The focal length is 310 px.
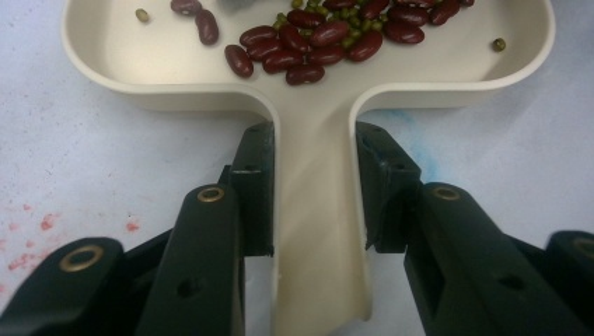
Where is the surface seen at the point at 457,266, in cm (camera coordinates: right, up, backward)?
(2.6, -1.6, -4.9)

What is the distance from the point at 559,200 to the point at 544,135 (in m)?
0.03

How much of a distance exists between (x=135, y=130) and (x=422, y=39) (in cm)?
11.9

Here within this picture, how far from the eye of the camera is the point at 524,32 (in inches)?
4.20

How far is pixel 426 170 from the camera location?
0.12 meters

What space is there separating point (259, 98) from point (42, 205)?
0.322ft

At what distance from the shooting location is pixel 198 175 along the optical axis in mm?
119

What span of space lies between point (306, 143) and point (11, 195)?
0.382 ft

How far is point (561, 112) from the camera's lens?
0.12 m

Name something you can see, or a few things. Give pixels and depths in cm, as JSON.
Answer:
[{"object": "beans", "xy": [315, 38], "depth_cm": 11.2}]

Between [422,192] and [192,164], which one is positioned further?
[192,164]

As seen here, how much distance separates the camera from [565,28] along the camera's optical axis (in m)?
0.13

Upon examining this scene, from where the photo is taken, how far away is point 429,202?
6.3cm

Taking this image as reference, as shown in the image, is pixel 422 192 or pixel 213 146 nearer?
pixel 422 192

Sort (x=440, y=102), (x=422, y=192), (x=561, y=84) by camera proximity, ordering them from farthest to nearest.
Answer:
(x=561, y=84) > (x=440, y=102) > (x=422, y=192)

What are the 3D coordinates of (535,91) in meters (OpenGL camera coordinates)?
(0.100, 0.032, -0.127)

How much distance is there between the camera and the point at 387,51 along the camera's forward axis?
0.384 feet

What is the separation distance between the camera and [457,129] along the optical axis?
123 mm
